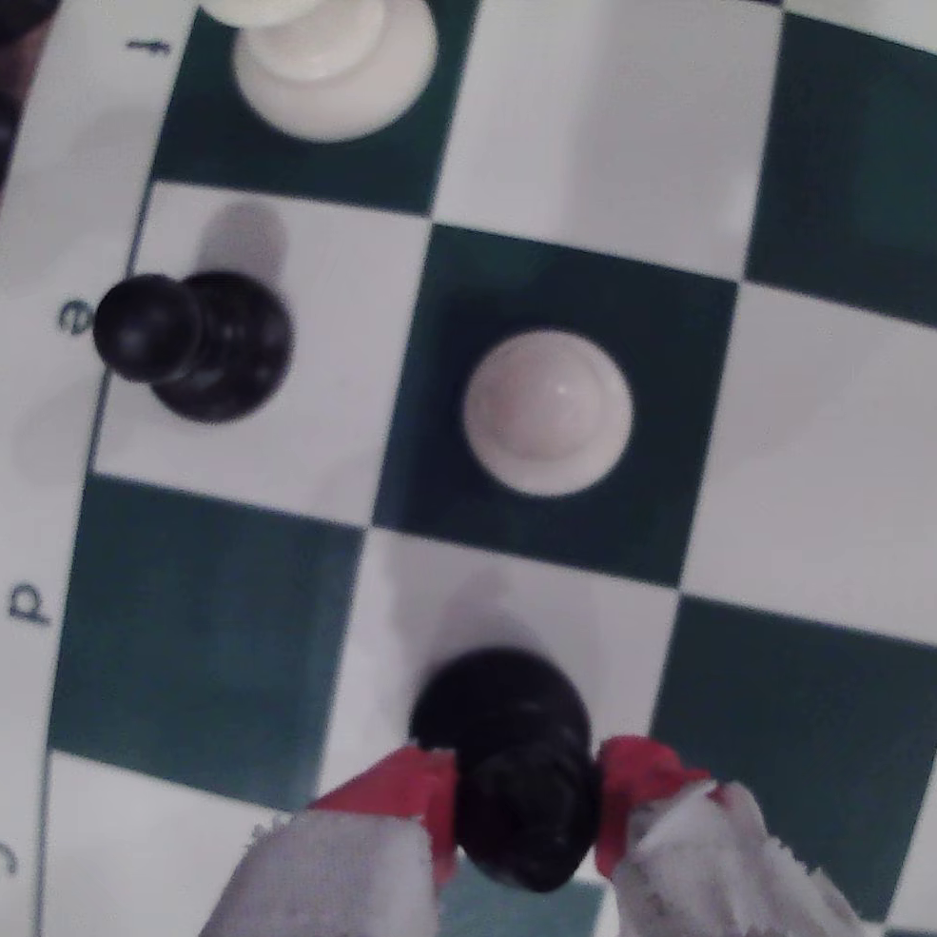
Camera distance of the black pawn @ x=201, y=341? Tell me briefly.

The depth of the black pawn @ x=201, y=341 is 11.5 centimetres.

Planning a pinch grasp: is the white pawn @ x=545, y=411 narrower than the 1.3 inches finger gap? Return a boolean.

true

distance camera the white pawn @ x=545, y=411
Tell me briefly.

From where the picture was taken, the white pawn @ x=545, y=411 is about 12.8 centimetres away.

